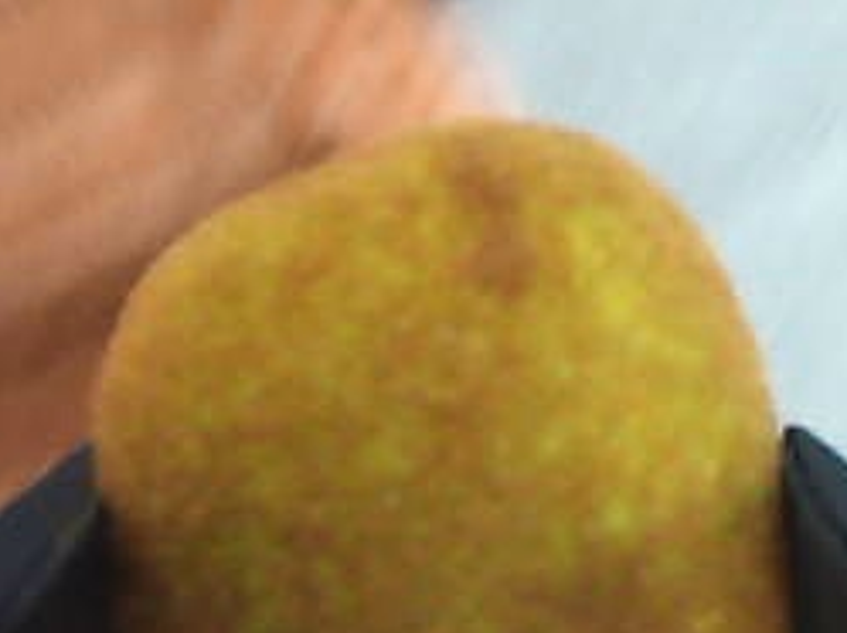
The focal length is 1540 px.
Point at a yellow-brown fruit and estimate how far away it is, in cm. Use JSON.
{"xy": [460, 532], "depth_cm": 10.6}
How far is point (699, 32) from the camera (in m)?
0.362
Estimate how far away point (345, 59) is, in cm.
32.3
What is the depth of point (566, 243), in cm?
11.9
